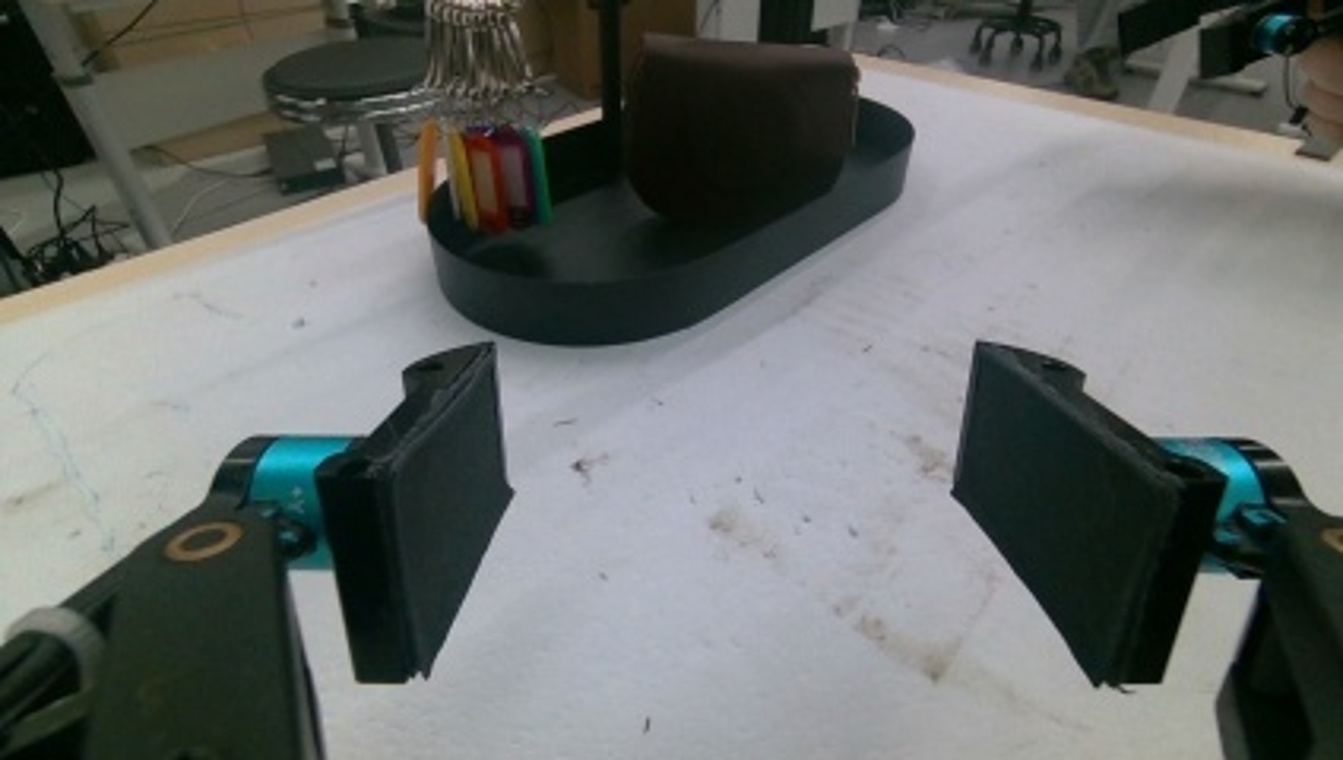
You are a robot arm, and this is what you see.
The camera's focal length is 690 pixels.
Could you tell me the width of the brown zip pouch? I need it in inches. No need to be exact. Number only. -> 4
which one is more distant the brown zip pouch or the black oval tray -> brown zip pouch
Now find how far the brown zip pouch at column 739, row 106 is from the black oval tray at column 530, row 289. I need it in inches. No need to be exact. Number only. -> 5
